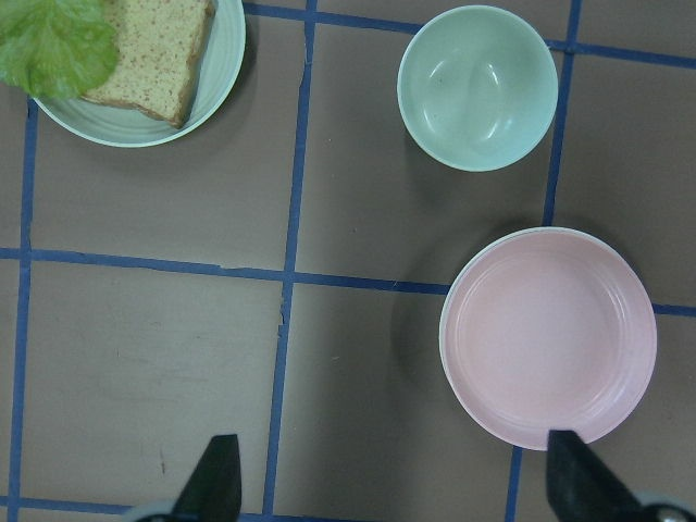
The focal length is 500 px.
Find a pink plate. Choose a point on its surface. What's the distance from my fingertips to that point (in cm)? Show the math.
Where the fingertips would meet: pixel (390, 443), depth ≈ 16.0 cm
Pink plate: pixel (549, 338), depth ≈ 49.1 cm
Forward = object depth − fingertip depth = 49.1 − 16.0 = 33.1 cm
Right of the fingertips ≈ 18.1 cm
Down from the fingertips ≈ 1.6 cm
Distance = √(forward² + right² + down²) = √(33.1² + 18.1² + 1.6²) = 37.8 cm
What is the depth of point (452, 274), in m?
0.487
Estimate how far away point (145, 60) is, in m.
0.433
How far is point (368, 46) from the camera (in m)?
0.466
